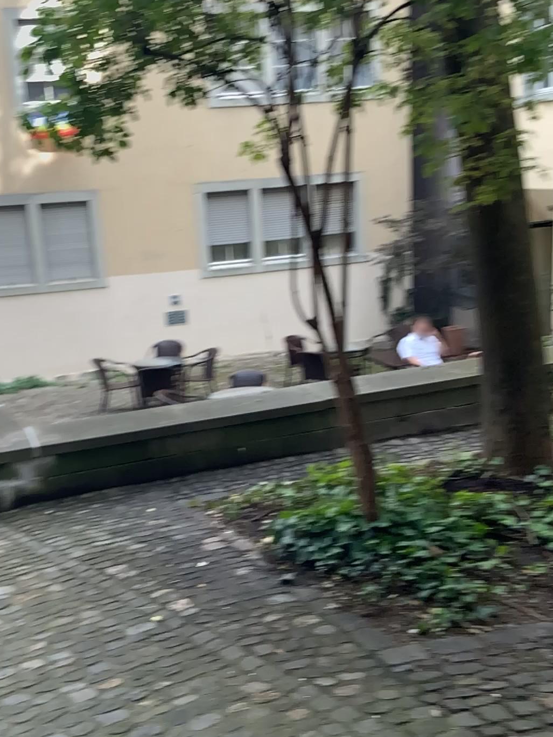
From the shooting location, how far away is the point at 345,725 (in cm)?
267

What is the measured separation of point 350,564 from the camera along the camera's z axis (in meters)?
3.92

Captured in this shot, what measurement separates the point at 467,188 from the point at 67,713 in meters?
3.20

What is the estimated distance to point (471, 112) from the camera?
13.4ft

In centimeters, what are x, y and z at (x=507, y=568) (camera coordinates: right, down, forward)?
(100, 87, 378)

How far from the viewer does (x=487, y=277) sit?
467cm

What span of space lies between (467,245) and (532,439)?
1.14 m

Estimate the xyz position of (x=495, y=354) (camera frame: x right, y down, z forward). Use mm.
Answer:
(1177, -76, 4703)

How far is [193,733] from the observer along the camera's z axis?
2.67m

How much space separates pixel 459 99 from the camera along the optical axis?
3954 millimetres

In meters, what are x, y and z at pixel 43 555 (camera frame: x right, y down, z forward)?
(-1.22, 0.98, 4.46)

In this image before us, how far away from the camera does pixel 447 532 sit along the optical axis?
13.4ft

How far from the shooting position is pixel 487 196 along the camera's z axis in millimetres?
4556

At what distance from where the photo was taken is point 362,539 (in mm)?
4025

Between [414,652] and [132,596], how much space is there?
1336 mm
